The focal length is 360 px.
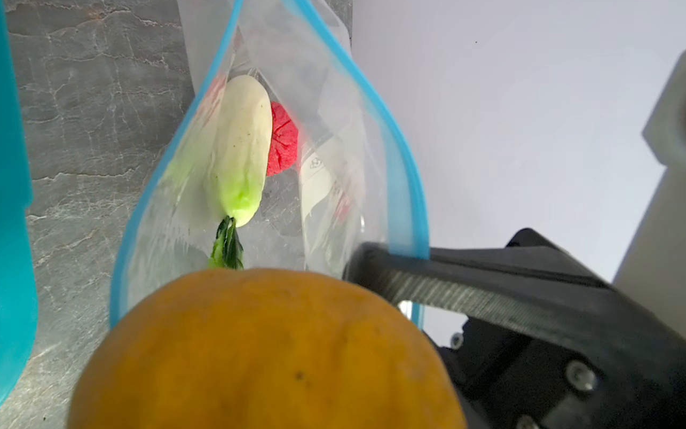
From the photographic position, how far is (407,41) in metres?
0.628

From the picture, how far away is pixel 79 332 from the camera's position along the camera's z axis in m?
0.224

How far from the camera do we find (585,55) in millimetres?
562

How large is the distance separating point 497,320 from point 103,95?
0.249m

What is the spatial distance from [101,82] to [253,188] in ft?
0.434

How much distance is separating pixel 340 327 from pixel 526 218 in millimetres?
641

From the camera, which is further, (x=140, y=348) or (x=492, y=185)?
(x=492, y=185)

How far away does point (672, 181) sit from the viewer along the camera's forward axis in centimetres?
13.5

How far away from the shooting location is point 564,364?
11.7 centimetres

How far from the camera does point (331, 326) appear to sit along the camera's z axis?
6.7cm

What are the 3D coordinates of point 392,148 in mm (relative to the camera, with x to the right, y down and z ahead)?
(14, -19, 110)

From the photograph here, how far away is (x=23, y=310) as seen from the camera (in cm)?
10.4

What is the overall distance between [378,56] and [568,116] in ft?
0.989

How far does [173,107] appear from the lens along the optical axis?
0.271 metres

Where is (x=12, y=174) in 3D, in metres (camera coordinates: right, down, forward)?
(-0.102, -0.011, 0.095)

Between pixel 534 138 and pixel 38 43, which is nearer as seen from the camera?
pixel 38 43

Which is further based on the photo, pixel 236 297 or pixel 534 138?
pixel 534 138
